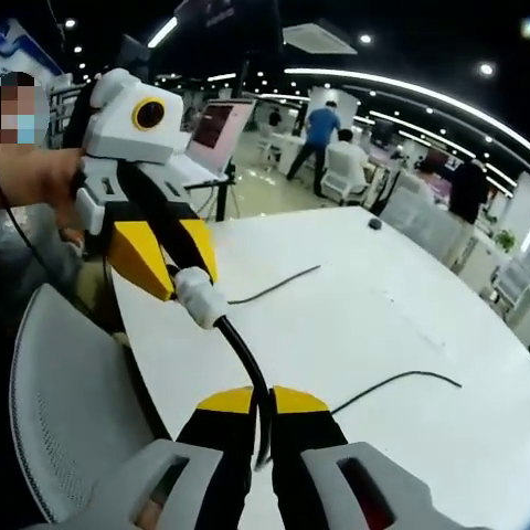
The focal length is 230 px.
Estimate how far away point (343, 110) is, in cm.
434.7
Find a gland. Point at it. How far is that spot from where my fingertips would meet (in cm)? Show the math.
Where the fingertips would meet: at (261, 380), depth: about 12.5 cm
Gland: at (201, 296), depth: about 11.0 cm
Ahead = object depth - fingertip depth = 11.0 - 12.5 = -1.5 cm
Right of the fingertips: about -2.9 cm
Down from the fingertips: about -5.1 cm
Straight-line distance = sqrt(ahead^2 + right^2 + down^2) = sqrt((-1.5)^2 + (-2.9)^2 + (-5.1)^2) = 6.1 cm
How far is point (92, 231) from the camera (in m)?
0.115
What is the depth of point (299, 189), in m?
3.646
